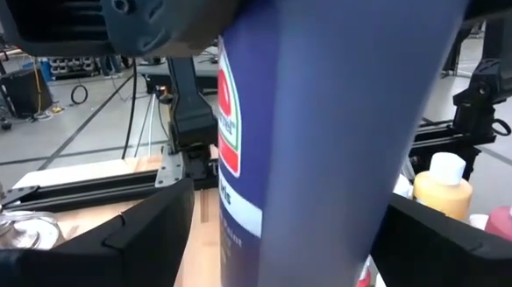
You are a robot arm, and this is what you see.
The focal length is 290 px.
Say right or left: where are the gripper jaws relative to the pink bottle in the photo? left
On which side of the white cap seen at (447, 168) does the gripper appear in the picture, right or left? left
which way vertically in the image should the gripper go to back away from the pink bottle, down or up? up
What vertical direction in the picture is the pink bottle from the white cap seen at (447, 168), up or down? down
Determine whether a 6 cm forward translation of the gripper leaves the fingertips short of the point level with the pink bottle. Yes or no? yes
